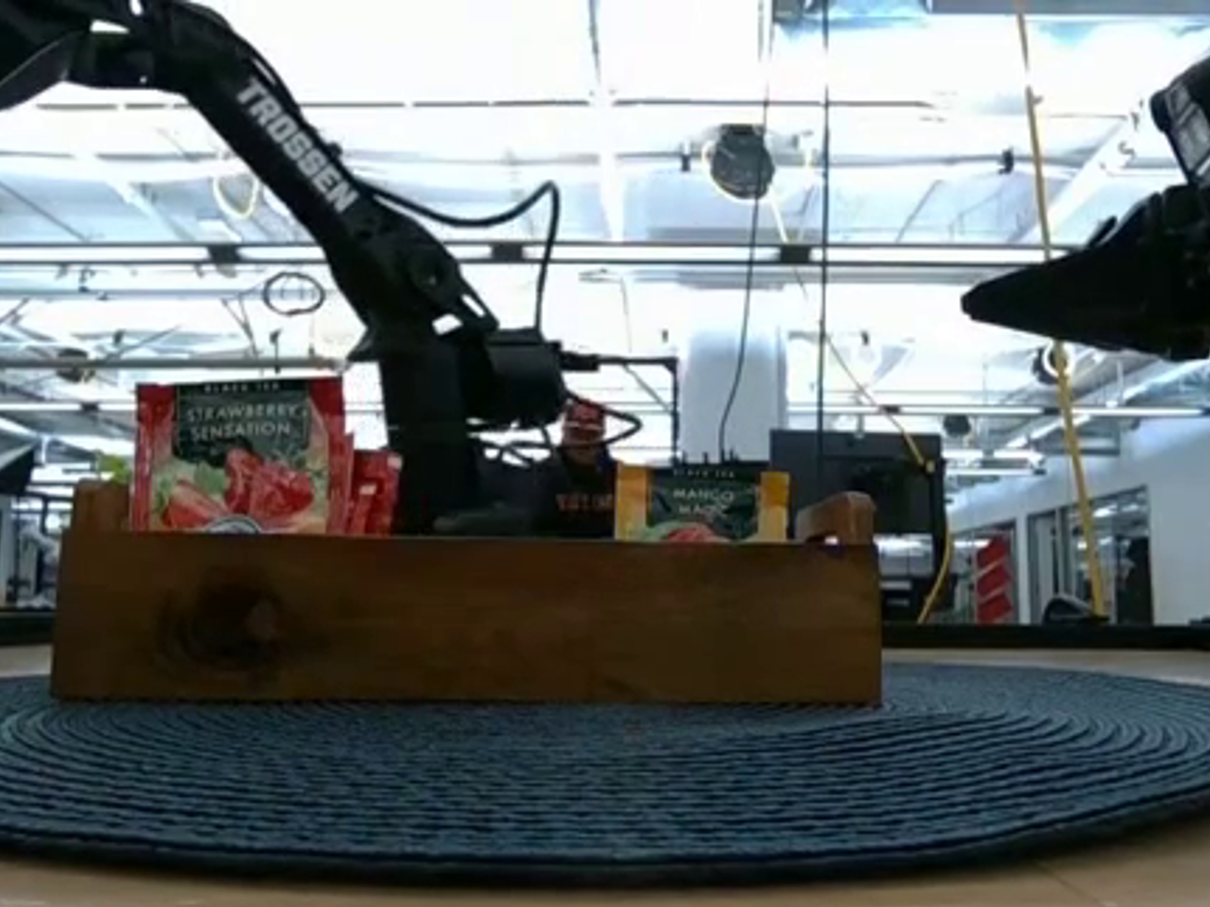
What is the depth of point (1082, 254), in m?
0.359
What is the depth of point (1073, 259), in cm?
36.0
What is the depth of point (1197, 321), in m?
0.305
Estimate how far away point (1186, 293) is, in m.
0.332
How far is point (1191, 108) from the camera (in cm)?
36.0
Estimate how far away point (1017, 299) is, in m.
0.371
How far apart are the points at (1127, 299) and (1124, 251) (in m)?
0.019
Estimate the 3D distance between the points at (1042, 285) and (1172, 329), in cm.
10.5
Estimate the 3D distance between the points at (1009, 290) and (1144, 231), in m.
0.053
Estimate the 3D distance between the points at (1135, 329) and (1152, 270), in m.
0.023
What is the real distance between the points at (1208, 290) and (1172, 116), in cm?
13.7
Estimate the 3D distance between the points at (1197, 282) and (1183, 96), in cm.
8.9
